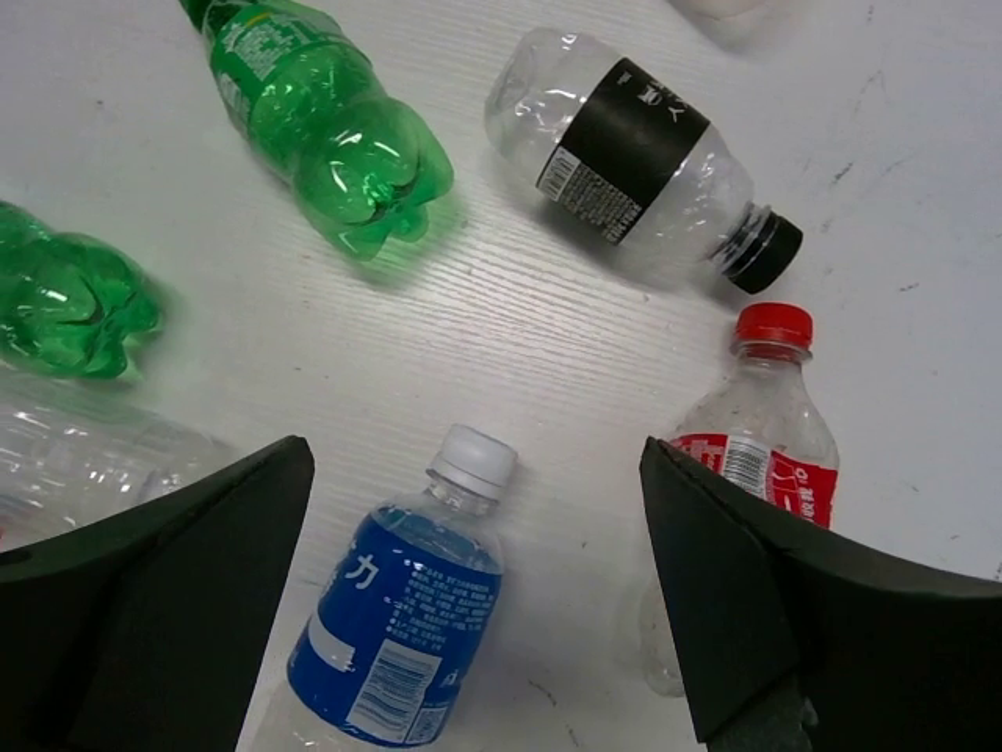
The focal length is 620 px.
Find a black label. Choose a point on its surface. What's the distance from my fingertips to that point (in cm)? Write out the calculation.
Where the fingertips would meet: at (475, 453), depth ≈ 14.9 cm
Black label: at (631, 137), depth ≈ 22.3 cm
Ahead = object depth - fingertip depth = 22.3 - 14.9 = 7.4 cm
Right of the fingertips ≈ 5.4 cm
Down from the fingertips ≈ -10.7 cm
Straight-line distance = √(ahead² + right² + down²) = √(7.4² + 5.4² + (-10.7)²) = 14.1 cm
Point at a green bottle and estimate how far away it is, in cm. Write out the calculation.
Location: (360, 160)
Opposite edges: (258, 151), (370, 65)
Size in pixels = √((370 - 258)² + (151 - 65)²) = 141 px
Physical size ≈ 5.7 cm
Depth = focal length · physical size / size in pixels = 620 · 5.7 / 141 = 25.1 cm
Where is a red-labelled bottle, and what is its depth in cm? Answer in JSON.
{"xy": [760, 431], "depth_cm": 22.6}
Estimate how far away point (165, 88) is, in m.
0.29
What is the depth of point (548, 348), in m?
0.28
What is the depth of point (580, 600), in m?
0.27
